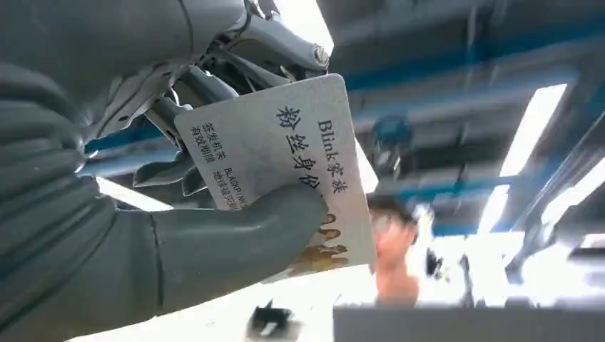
- the spot at [392, 318] range from camera: 312 mm.
- camera range to the spot at [350, 316]: 327 mm.
